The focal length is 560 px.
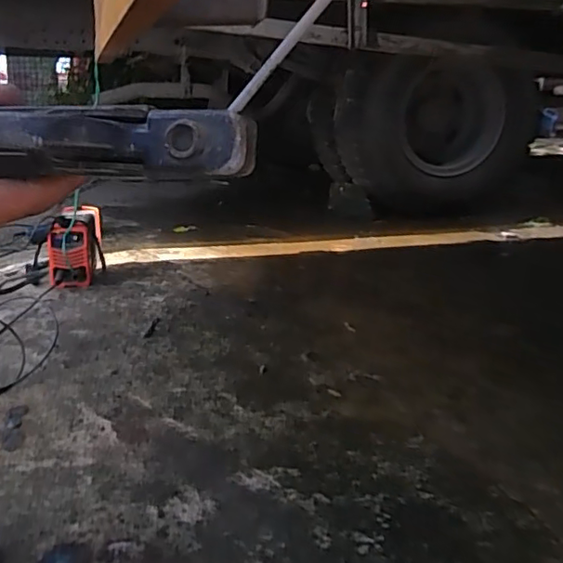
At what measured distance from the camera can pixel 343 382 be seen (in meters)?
0.991

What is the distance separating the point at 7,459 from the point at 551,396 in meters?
0.844

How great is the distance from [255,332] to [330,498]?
1.583 feet

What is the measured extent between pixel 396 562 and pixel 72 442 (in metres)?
0.448

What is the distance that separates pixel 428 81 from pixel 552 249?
0.806 m

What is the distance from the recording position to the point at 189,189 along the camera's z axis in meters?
2.583

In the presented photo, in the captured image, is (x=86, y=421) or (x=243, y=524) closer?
(x=243, y=524)

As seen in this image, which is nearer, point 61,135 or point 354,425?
point 61,135

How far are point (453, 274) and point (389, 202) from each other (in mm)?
624

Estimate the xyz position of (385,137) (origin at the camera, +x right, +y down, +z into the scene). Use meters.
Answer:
(0.357, -0.518, 2.026)

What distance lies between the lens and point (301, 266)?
5.201 feet

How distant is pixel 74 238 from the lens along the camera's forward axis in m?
1.495

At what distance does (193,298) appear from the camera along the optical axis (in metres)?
1.328

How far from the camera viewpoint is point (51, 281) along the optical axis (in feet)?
4.486

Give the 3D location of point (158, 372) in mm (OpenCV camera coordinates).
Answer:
(-224, 160, 1006)

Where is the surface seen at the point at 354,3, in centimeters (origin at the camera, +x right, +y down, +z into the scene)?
(20.4, -79.6, 157.7)

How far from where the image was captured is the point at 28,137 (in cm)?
18.2

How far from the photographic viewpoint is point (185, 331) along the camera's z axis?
1163 millimetres

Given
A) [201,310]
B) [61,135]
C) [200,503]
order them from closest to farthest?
[61,135]
[200,503]
[201,310]

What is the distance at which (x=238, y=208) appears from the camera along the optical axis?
2.110 meters

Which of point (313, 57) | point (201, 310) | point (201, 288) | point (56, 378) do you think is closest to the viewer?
point (56, 378)

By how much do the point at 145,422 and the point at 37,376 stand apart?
0.260m

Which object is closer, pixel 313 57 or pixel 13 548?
pixel 13 548
